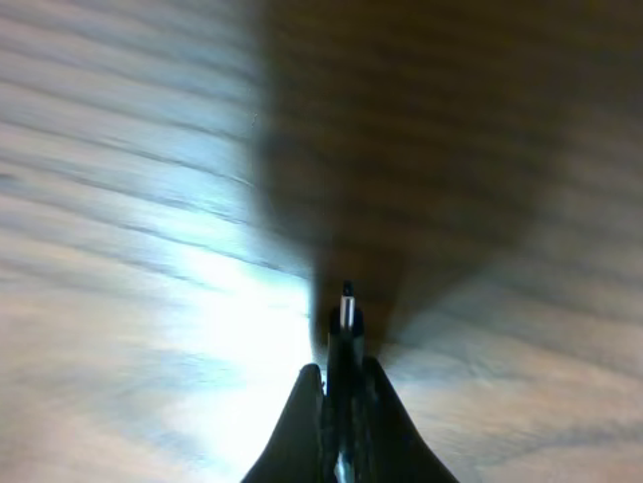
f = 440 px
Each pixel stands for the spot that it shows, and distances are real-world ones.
Query: How far from point (220, 74) is point (150, 43)?
Result: 1cm
Query: Where along the depth axis is point (403, 352), counting from the camera?
Result: 10cm
Query: How far into the scene is point (327, 201), counting from the camera?
Result: 8cm
